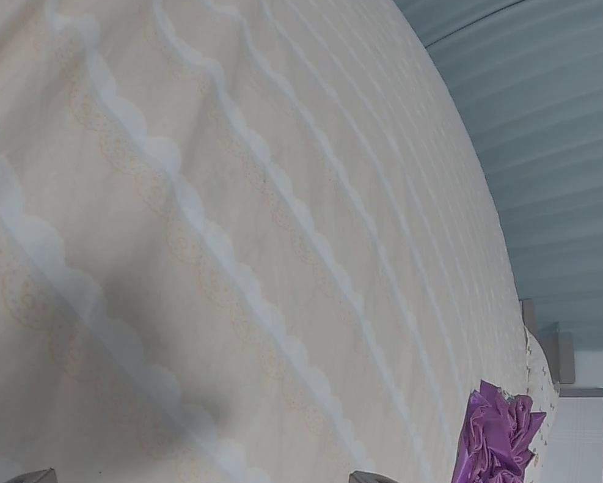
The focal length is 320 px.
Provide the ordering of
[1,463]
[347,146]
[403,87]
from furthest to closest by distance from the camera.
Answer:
[403,87] > [347,146] > [1,463]

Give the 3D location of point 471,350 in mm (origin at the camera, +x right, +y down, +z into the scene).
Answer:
(308, 169, 531)

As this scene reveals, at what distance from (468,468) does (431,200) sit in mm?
401

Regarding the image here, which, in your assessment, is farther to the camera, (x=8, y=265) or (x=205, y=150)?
(x=205, y=150)

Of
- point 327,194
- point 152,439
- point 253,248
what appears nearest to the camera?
point 152,439

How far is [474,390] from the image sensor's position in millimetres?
495

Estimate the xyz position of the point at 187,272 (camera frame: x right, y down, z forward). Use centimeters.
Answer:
(-5.5, 1.4, 14.8)

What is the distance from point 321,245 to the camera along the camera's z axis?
0.238 metres

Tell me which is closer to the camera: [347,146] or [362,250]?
[362,250]

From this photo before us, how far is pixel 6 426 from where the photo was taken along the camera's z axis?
0.066m

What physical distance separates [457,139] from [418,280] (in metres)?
0.657

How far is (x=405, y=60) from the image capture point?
688 millimetres

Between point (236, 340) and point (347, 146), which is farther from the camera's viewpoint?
point (347, 146)

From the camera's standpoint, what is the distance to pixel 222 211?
0.577 ft

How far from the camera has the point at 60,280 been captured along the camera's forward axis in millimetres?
100

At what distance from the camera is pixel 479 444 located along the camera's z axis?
1.425 feet

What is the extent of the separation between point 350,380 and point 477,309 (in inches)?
18.94

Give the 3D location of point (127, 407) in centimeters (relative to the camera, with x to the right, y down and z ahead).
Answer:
(-7.0, 6.8, 10.6)

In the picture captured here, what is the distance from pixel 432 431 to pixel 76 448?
39.6 cm

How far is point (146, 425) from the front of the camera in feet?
0.358

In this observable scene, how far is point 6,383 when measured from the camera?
0.235 feet

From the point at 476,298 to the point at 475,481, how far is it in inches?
12.85

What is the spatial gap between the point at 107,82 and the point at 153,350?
0.139 m
